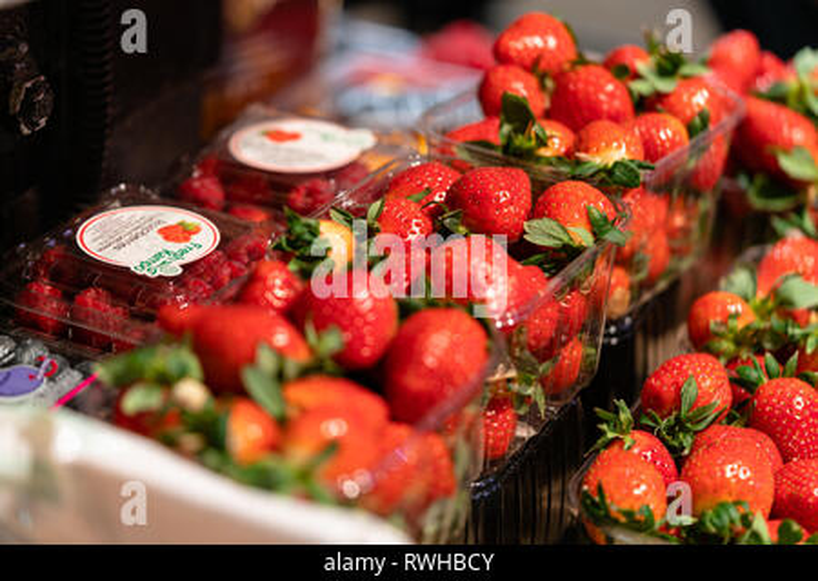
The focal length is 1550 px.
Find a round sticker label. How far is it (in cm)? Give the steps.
Location: (299, 146)
Edge pixels: (228, 147), (375, 142)
Size in the image = √((375 - 228)² + (147 - 142)²) = 147 px
Physical size ≈ 6.5 cm
Depth = focal length × physical size / size in the image = 1550 × 6.5 / 147 = 68.5 cm
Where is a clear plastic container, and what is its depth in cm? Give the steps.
Location: (660, 180)
Edge pixels: (420, 126), (711, 216)
Size in the image = √((711 - 420)² + (216 - 126)²) = 305 px
Physical size ≈ 13.1 cm
Depth = focal length × physical size / size in the image = 1550 × 13.1 / 305 = 66.6 cm
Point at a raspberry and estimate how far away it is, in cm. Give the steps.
Location: (97, 318)
Edge pixels: (91, 287), (102, 347)
Size in the image = √((102 - 91)² + (347 - 287)²) = 61 px
Physical size ≈ 2.2 cm
Depth = focal length × physical size / size in the image = 1550 × 2.2 / 61 = 55.9 cm
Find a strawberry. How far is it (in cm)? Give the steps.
Location: (237, 340)
Edge pixels: (160, 320), (306, 344)
Size in the image = √((306 - 160)² + (344 - 320)²) = 148 px
Physical size ≈ 4.5 cm
Depth = focal length × physical size / size in the image = 1550 × 4.5 / 148 = 47.1 cm
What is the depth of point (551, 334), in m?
0.543
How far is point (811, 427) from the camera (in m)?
0.566
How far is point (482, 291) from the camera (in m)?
0.512
